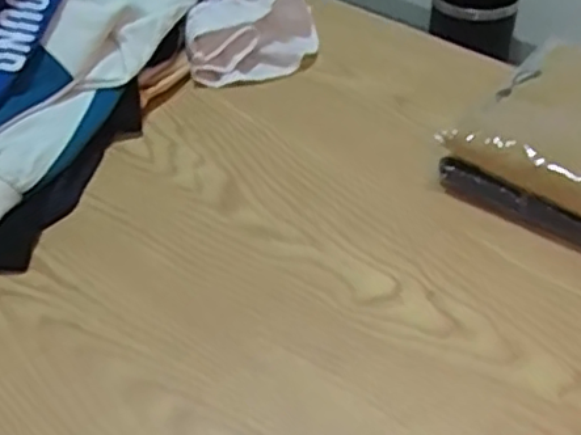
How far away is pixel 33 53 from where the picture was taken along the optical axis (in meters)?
0.600

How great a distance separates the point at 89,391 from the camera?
44.7 centimetres

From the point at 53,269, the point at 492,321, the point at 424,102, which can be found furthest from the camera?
the point at 424,102

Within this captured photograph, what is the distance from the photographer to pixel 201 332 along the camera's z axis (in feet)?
1.568

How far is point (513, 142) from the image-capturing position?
0.527m

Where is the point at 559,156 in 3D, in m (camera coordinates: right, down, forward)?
(0.188, -0.042, 0.516)

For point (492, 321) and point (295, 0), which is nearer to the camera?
point (492, 321)

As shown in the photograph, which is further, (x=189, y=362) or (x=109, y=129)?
(x=109, y=129)

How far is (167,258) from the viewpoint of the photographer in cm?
52.5

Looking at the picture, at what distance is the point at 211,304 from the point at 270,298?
0.039m

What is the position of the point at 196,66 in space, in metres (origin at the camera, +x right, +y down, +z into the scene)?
(-0.090, -0.144, 0.711)

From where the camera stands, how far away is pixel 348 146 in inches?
25.07

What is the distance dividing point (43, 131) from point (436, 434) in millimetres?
378

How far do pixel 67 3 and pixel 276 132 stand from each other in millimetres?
204

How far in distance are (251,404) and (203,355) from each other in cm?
4.8

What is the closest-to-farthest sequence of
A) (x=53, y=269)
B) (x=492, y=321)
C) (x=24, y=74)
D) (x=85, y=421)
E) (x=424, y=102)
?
(x=85, y=421) → (x=492, y=321) → (x=53, y=269) → (x=24, y=74) → (x=424, y=102)

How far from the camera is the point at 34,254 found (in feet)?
1.768

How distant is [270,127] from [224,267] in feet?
0.615

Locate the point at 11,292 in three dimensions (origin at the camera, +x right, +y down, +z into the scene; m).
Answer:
(-0.193, 0.052, 0.514)

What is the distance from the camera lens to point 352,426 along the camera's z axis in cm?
42.0

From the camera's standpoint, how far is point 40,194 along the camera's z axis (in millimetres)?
568

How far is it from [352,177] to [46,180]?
0.239 meters

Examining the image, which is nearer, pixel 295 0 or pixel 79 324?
pixel 79 324
